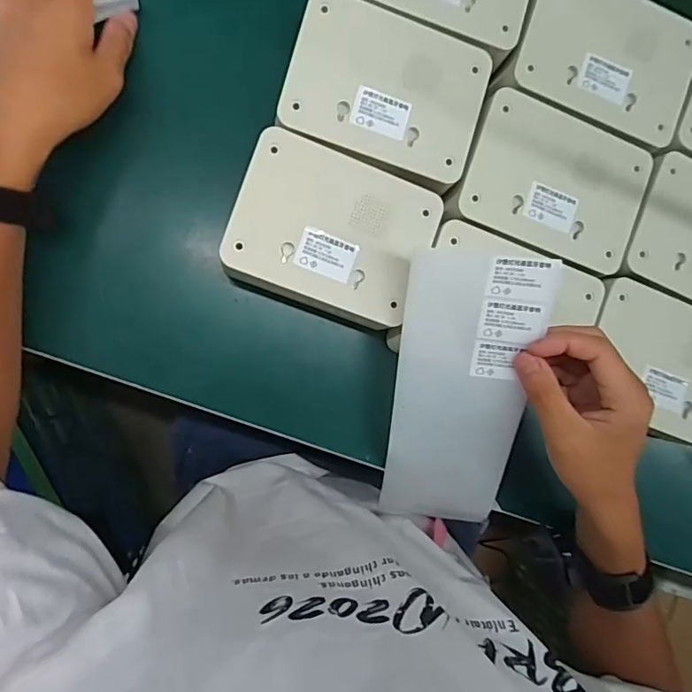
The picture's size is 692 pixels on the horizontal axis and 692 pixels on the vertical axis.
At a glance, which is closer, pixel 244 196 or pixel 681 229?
pixel 244 196

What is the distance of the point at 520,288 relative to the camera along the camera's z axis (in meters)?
0.33

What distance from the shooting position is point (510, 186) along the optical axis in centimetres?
37.9

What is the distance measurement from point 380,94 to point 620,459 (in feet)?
0.97

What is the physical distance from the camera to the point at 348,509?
0.45 m

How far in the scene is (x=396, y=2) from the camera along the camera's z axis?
1.182 ft

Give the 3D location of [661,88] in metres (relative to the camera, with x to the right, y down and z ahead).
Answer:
(0.250, -0.204, 0.404)

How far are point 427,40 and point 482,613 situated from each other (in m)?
0.41

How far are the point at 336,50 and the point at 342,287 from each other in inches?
6.46

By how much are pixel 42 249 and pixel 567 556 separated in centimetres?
46.0

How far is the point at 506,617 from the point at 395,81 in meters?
0.39

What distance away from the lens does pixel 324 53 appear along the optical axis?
13.94 inches

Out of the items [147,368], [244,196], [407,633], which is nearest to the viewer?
[407,633]

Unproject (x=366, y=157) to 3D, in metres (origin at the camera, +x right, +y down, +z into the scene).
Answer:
(0.015, -0.133, 0.361)

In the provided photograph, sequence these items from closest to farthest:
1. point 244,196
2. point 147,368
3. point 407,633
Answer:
point 407,633 → point 244,196 → point 147,368

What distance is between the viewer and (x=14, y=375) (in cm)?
34.6

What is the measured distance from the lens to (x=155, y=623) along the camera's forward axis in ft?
0.92

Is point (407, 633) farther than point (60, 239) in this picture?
No

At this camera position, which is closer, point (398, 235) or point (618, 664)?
point (398, 235)

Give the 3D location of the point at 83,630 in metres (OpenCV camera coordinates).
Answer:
(-0.129, 0.140, 0.250)

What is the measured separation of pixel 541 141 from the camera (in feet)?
1.23

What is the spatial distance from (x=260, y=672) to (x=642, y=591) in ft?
0.95

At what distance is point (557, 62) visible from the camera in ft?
1.24
